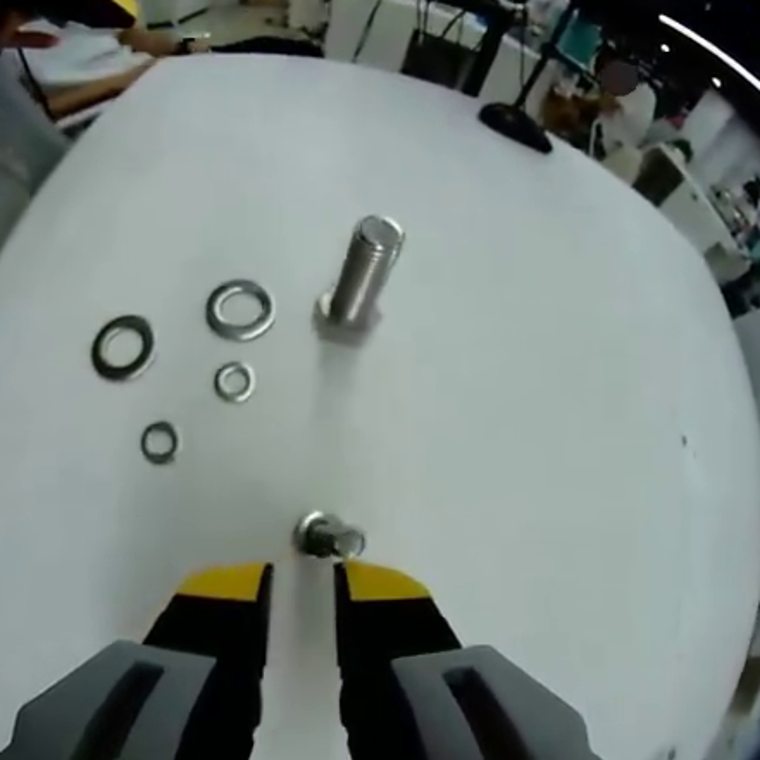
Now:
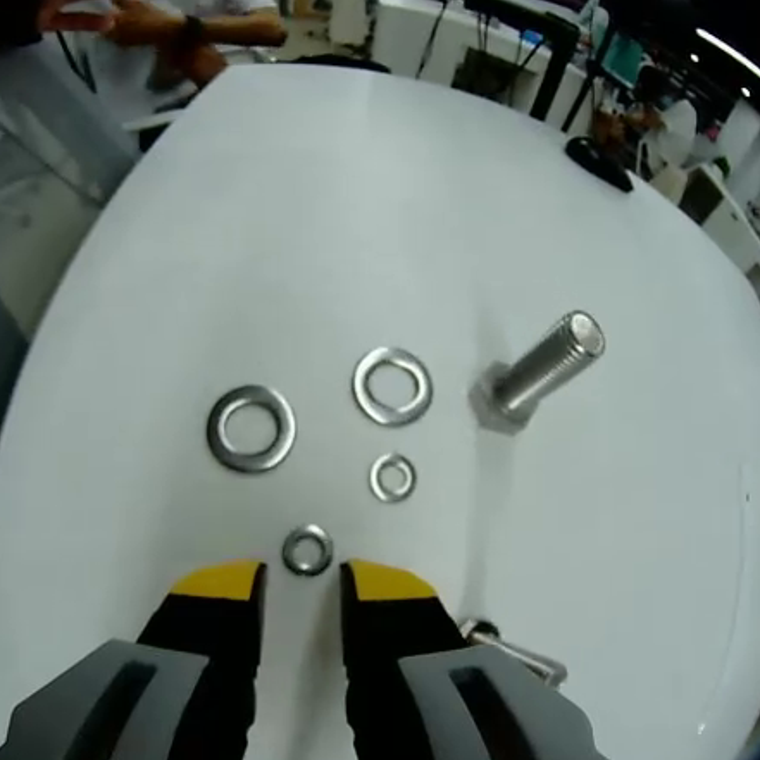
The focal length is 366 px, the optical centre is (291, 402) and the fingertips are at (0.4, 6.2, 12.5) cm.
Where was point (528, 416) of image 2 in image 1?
[365, 326]
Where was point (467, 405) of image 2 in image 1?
[311, 322]
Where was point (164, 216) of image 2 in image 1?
[83, 195]
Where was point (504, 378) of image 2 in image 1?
[337, 293]
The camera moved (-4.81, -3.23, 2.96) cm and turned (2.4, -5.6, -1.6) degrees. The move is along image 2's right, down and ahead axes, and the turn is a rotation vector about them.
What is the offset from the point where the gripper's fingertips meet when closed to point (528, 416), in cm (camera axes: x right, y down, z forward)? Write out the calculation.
Match in image 1: (365, 326)
Lens distortion: too large to triangulate
Depth by eye: about 13.4 cm
Right of the camera: about 10.2 cm
Down from the camera: about 0.6 cm
From the fingertips = (right, down, depth) - fingertips = (10.2, 0.6, 13.4) - (0.4, 6.2, 12.5) = (9.8, -5.6, 0.9) cm
Would closing now pinch that exact spot? no
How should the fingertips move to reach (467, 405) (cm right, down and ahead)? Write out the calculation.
Match in image 1: (311, 322)
Lens distortion: too large to triangulate
Depth by eye: about 14.8 cm
Right of the camera: about 7.8 cm
Down from the camera: about 0.1 cm
From the fingertips = (right, down, depth) - fingertips = (7.8, 0.1, 14.8) - (0.4, 6.2, 12.5) = (7.4, -6.1, 2.3) cm
Would closing now pinch that exact spot? no
